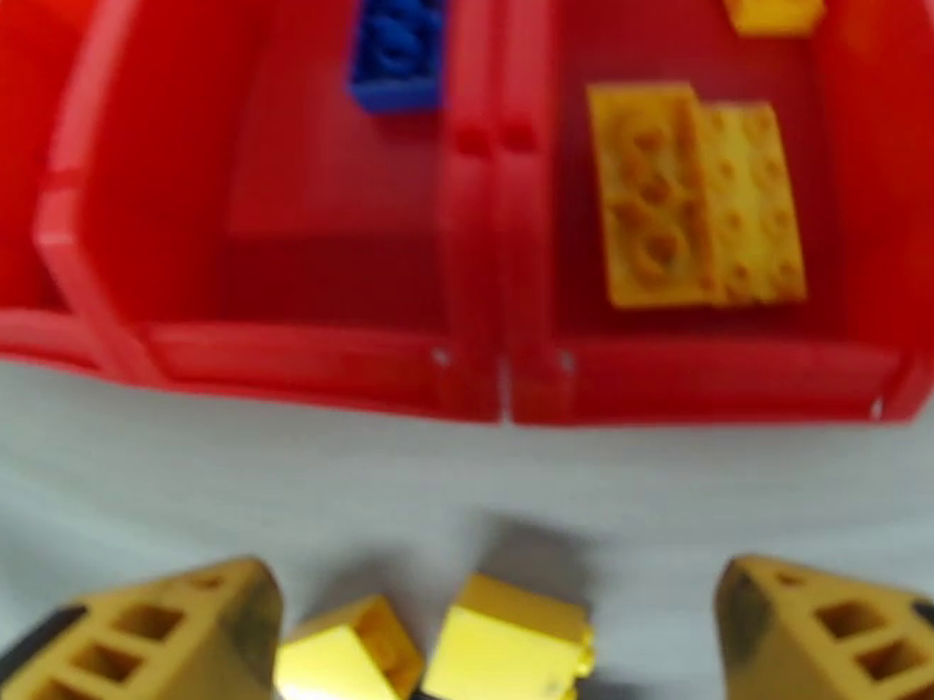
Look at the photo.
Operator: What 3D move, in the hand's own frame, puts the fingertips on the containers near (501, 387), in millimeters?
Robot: Left: 3mm, then up: 1mm, then forward: 61mm
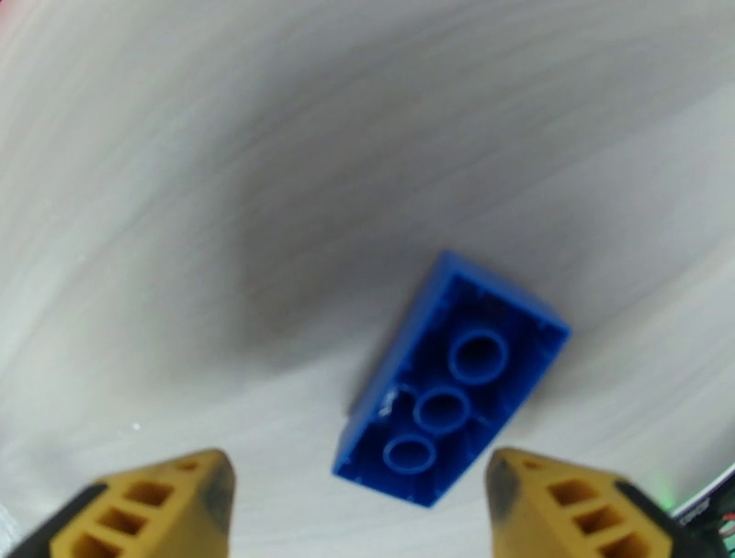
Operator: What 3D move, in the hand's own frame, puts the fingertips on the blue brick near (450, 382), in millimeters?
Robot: Right: 17mm, then up: 28mm, then forward: 5mm
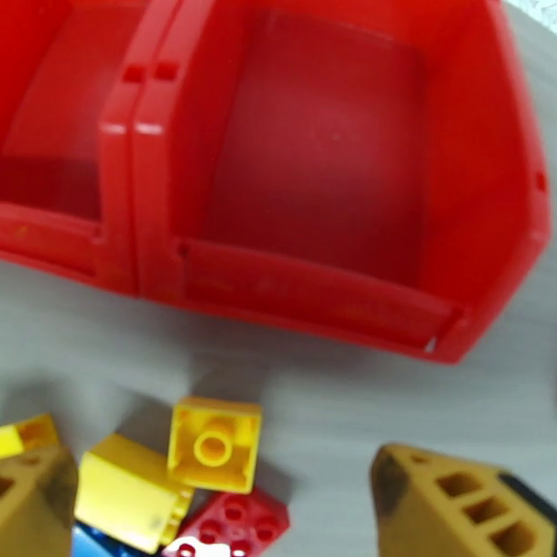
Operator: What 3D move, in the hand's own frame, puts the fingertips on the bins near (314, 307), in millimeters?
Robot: Right: 25mm, then up: 23mm, then forward: 45mm
